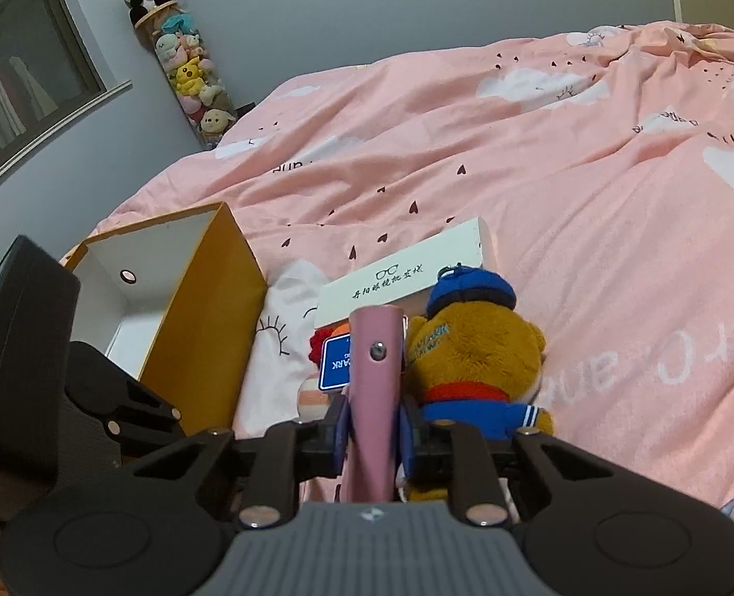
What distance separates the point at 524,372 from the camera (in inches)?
6.31

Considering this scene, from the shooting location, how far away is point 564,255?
215 millimetres

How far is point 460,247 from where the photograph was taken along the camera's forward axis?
269 millimetres

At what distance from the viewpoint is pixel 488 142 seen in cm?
44.3

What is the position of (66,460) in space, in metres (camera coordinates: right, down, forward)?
(-0.126, 0.066, 0.114)

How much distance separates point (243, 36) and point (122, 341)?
1939mm

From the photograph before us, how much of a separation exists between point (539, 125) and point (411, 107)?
19.5 centimetres

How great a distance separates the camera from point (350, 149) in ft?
1.802

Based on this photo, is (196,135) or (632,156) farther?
(196,135)

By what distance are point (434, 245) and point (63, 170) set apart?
5.548ft

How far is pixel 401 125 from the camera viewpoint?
493 mm

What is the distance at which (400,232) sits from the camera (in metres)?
0.374

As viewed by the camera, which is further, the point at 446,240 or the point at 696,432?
the point at 446,240

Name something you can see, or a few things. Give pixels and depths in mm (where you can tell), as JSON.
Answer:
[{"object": "bed", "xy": [612, 182], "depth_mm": 230}, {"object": "pink card holder", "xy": [375, 377], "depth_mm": 136}, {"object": "blue cap", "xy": [473, 287], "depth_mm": 193}, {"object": "orange box", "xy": [210, 320], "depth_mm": 295}, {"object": "white glasses case", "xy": [407, 277]}]

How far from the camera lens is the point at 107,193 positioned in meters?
1.432

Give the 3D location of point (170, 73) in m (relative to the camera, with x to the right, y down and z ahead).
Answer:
(-1.065, -1.226, 1.646)

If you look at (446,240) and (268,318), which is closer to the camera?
(446,240)

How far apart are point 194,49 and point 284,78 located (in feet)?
1.770
